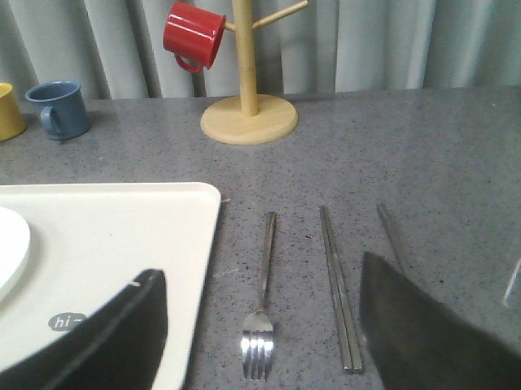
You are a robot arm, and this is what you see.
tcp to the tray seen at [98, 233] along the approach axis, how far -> Close to 282 millimetres.
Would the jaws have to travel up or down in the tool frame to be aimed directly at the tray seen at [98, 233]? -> The gripper should go down.
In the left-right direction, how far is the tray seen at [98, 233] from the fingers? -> I'd say 174 millimetres left.
